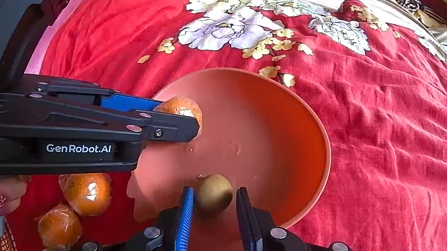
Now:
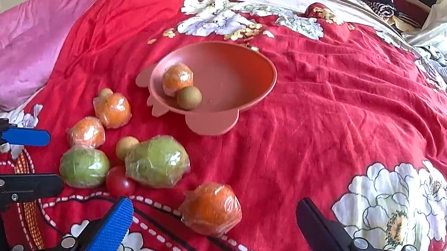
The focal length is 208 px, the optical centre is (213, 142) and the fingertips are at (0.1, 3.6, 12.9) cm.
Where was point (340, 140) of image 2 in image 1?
out of view
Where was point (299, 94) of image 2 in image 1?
[356, 174]
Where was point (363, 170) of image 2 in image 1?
out of view
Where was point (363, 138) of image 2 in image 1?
out of view
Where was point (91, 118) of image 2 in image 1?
[60, 209]
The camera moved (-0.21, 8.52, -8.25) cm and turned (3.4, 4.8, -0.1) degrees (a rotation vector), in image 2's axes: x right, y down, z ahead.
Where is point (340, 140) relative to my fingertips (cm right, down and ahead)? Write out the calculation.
Same point in image 1: out of view, so can't triangulate
Depth by eye ~ 16.2 cm
Right of the camera ~ 11.3 cm
Down from the camera ~ -0.2 cm
Offset = (right, down, depth) - fingertips = (11.3, -0.2, 16.2) - (0.1, 3.6, 12.9) = (11.2, -3.8, 3.3) cm
Is that point where the fingertips would close? no
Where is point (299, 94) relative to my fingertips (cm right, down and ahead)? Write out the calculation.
Same point in image 1: (356, 174)
Lens distortion: too large to triangulate
Depth by eye ~ 21.3 cm
Right of the camera ~ 9.6 cm
Down from the camera ~ -5.4 cm
Offset = (right, down, depth) - fingertips = (9.6, -5.4, 21.3) - (0.1, 3.6, 12.9) = (9.5, -9.0, 8.4) cm
Is that point where the fingertips would close? no
